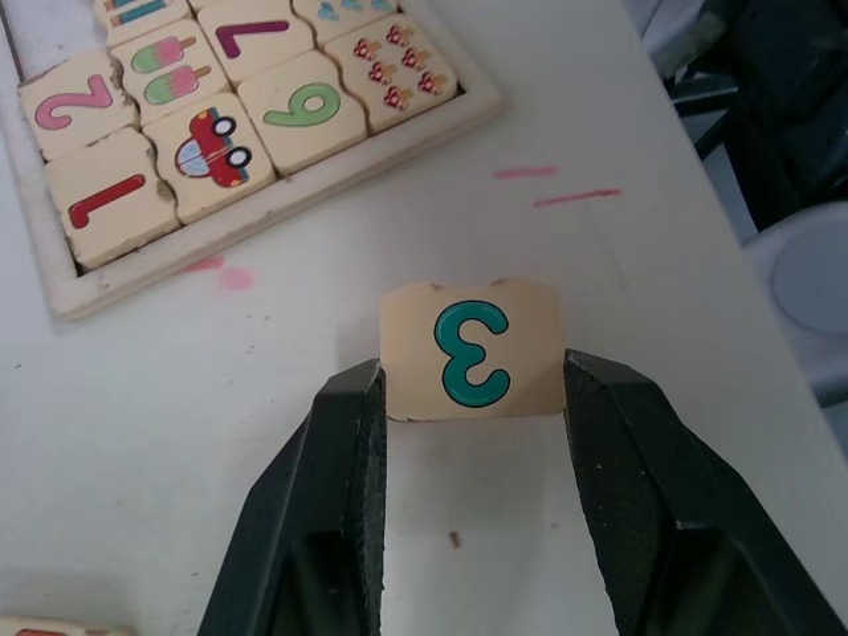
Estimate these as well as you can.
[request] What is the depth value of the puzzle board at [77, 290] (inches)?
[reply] Estimated at 5.0 in.
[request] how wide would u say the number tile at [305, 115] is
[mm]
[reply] Best guess: 26 mm.
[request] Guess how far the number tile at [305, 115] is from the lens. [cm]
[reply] The depth is 14.2 cm.
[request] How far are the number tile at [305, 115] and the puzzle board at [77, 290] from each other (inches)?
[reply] approx 2.9 in
